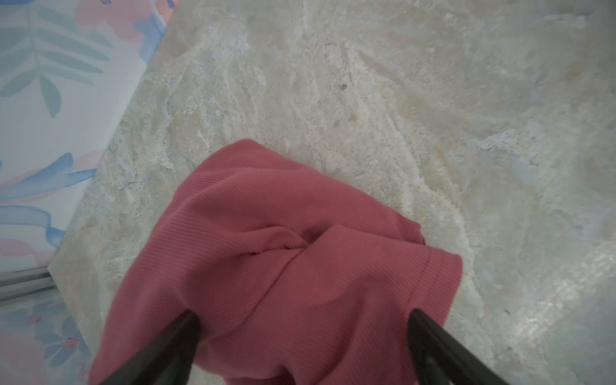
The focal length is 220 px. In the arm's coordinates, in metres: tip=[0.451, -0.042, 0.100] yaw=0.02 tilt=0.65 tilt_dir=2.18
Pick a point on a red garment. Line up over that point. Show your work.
Red garment: pixel (302, 271)
Spot straight below the gripper: (304, 317)
Offset right in the image ≈ -0.005 m
Offset up in the image ≈ 0.016 m
Image right, in the arm's axes = (cos(yaw), sin(yaw)) = (cos(0.02), sin(0.02)) = (1.000, 0.020)
Image up, in the arm's axes = (-sin(yaw), cos(yaw)) = (-0.020, 1.000)
Move = offset right × image right + offset up × image up = -0.005 × (1.000, 0.020) + 0.016 × (-0.020, 1.000) = (-0.005, 0.016) m
Target = tip + move = (0.451, -0.042) + (-0.005, 0.016) = (0.446, -0.026) m
Length of the move = √((-0.005)² + 0.016²) = 0.017 m
Lined up before the move (within 0.02 m)? 0.017 < 0.02, so yes
